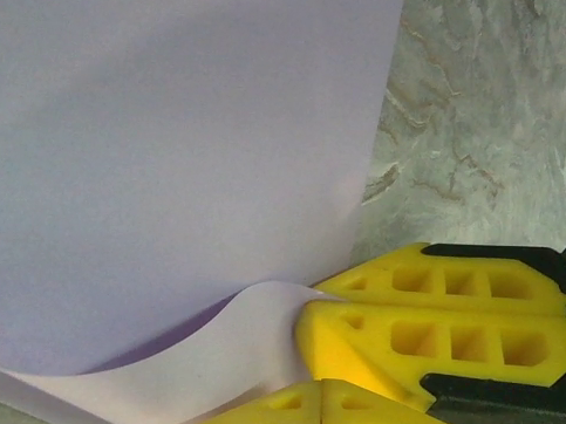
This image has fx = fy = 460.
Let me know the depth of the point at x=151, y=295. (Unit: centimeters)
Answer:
8.9 cm.
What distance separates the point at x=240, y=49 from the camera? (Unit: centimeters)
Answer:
9.1 cm.
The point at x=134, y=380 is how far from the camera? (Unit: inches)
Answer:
3.5 in.
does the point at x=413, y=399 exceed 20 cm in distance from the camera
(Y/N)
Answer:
N.
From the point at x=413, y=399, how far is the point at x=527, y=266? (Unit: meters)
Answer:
0.054 m.
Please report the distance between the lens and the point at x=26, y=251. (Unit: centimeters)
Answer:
7.2 cm.
